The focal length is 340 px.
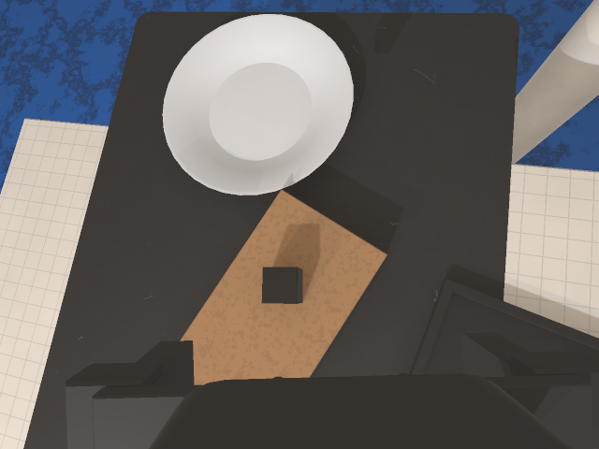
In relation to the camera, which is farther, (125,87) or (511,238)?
(125,87)

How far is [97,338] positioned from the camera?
0.338m

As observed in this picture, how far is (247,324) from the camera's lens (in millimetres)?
283

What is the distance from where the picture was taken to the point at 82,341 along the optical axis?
0.340 m

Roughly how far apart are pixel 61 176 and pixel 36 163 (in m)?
0.040

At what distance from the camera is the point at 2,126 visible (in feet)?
4.075

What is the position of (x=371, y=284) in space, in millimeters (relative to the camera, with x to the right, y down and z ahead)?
(63, 53, 304)

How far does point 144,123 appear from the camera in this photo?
37.6cm

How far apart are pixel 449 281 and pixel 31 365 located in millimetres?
408

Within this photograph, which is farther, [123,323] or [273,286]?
[123,323]

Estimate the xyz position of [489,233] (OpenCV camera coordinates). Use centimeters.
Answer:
(16.3, 0.8, 29.6)

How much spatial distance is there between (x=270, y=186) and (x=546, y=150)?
92.2 centimetres

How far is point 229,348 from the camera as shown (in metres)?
0.282

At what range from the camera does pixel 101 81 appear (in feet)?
3.954

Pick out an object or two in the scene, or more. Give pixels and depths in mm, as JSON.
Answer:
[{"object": "box", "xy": [282, 330], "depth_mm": 278}, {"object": "plate", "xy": [257, 104], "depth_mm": 352}, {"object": "cube", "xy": [282, 285], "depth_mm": 257}]

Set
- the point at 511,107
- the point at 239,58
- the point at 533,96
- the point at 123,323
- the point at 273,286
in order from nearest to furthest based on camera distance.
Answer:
the point at 273,286 → the point at 511,107 → the point at 123,323 → the point at 239,58 → the point at 533,96

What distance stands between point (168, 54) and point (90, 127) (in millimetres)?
121

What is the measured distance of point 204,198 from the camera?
347mm
